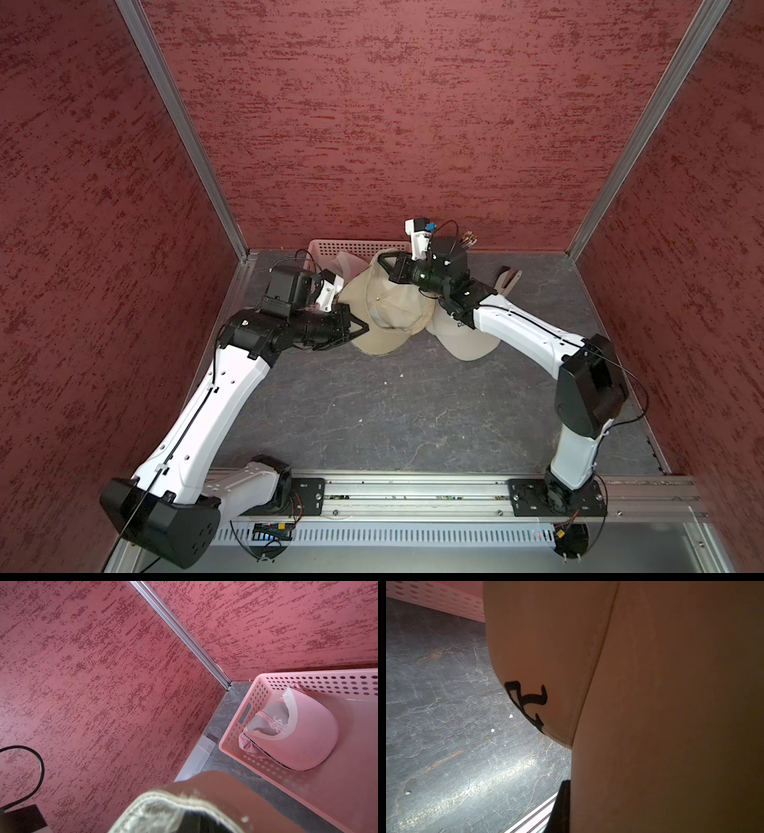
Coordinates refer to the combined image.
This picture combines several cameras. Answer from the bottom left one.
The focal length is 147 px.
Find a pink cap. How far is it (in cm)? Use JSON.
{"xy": [312, 736], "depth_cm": 32.4}
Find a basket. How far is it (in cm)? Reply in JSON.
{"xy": [247, 716], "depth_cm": 44.7}
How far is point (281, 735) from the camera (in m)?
0.366
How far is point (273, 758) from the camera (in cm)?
31.3
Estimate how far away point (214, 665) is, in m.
0.697
